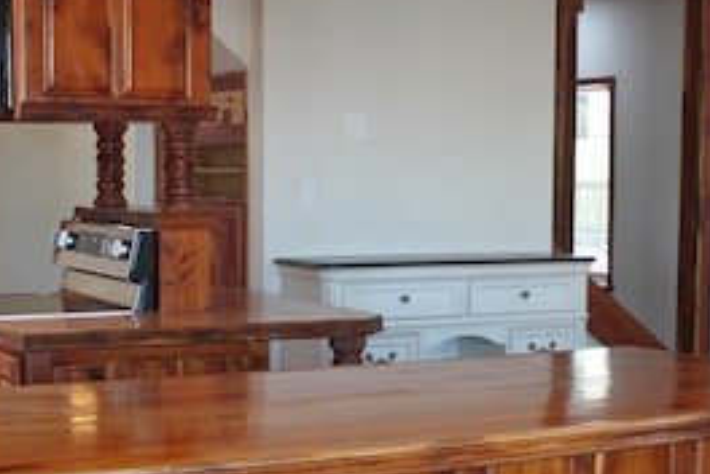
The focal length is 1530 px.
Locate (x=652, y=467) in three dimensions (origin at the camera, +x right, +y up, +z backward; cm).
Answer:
(61, -47, -308)

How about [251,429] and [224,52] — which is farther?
[224,52]

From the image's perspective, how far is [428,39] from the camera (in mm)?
6958

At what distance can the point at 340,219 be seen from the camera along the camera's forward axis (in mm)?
6783

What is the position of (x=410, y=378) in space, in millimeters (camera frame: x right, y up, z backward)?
(116, -297, -3208)

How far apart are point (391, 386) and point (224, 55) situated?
153 inches

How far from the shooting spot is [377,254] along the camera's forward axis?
686 cm

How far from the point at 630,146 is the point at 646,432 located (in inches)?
283

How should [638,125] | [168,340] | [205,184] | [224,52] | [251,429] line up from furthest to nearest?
[638,125] > [205,184] > [224,52] > [168,340] > [251,429]

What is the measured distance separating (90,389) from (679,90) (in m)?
6.94

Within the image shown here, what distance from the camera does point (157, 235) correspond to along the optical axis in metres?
4.79

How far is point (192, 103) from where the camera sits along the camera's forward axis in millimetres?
4595

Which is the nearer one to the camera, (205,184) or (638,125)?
(205,184)

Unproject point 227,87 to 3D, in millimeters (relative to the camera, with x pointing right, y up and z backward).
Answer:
(-598, 703, -7411)

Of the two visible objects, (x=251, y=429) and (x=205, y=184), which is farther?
(x=205, y=184)

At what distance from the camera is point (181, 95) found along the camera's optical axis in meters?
4.58

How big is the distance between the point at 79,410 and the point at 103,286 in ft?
7.39

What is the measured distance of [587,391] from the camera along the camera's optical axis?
305 cm

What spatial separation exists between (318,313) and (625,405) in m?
1.86

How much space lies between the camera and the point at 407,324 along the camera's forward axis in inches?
251

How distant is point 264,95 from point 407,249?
0.96 meters

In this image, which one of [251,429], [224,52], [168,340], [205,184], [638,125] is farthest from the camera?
[638,125]

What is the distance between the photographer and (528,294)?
667 centimetres
